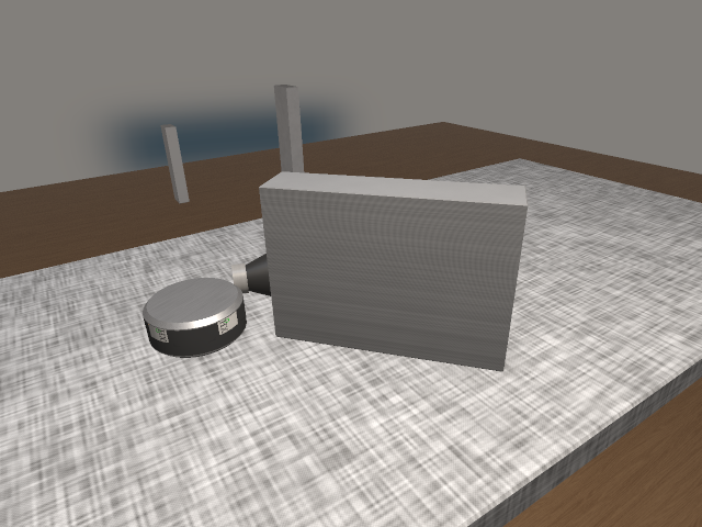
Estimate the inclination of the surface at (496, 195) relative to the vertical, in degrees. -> 90
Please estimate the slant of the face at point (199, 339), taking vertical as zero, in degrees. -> 0
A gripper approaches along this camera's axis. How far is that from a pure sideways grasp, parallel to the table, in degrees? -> 26
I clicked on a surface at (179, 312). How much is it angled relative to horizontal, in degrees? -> 0
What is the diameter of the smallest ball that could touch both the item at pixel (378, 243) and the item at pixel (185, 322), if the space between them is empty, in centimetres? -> 2.9
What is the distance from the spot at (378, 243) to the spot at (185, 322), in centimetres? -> 16.9
